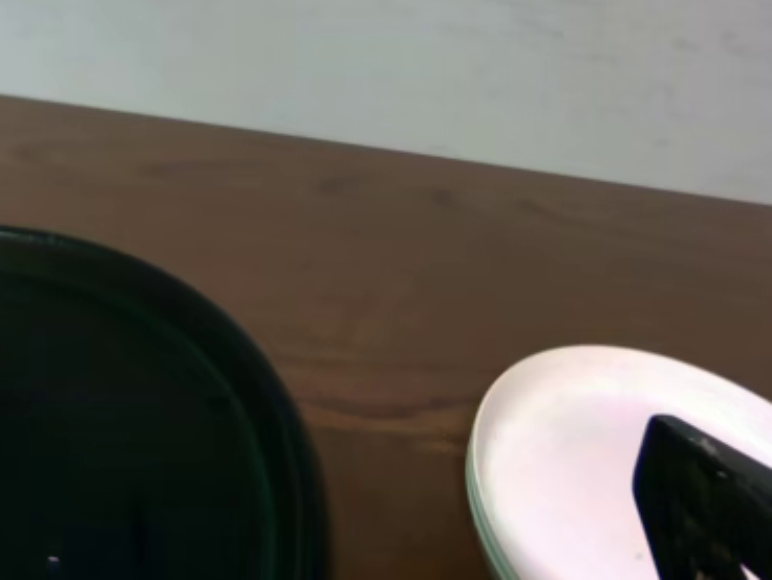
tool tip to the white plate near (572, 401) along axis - 195 mm
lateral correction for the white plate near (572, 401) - Right
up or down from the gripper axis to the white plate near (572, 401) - Down
